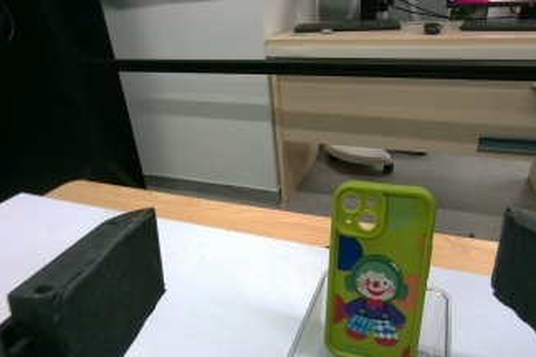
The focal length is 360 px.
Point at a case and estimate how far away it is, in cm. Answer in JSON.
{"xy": [376, 311], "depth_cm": 28.4}
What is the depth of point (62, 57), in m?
1.345
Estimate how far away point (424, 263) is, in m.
0.263
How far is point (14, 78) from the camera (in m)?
1.348
